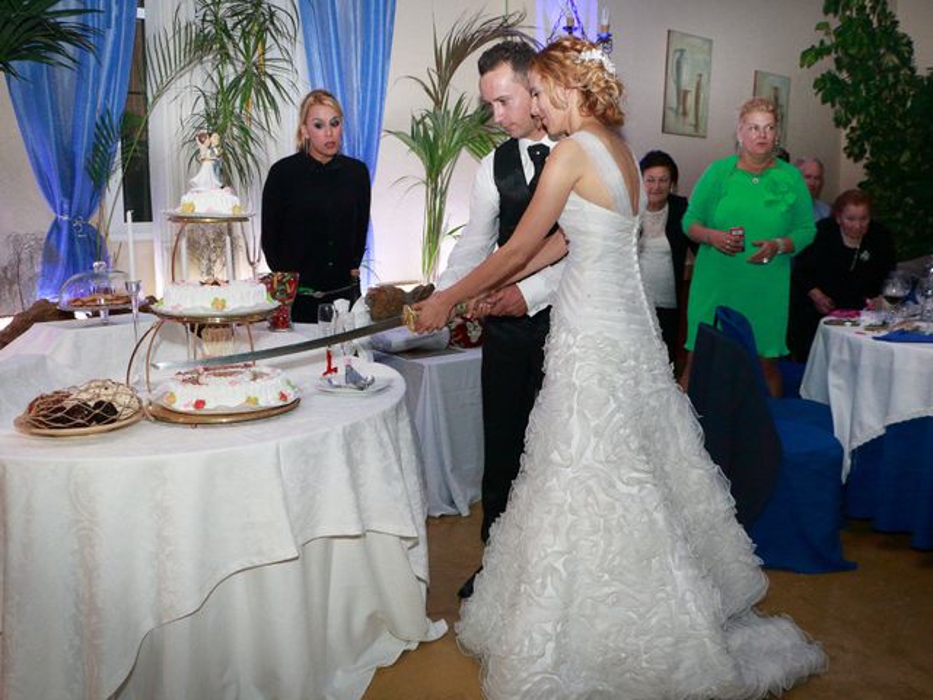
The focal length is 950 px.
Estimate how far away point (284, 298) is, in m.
3.287
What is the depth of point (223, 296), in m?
2.449
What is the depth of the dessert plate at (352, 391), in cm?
269.6
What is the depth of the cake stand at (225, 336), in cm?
240.8
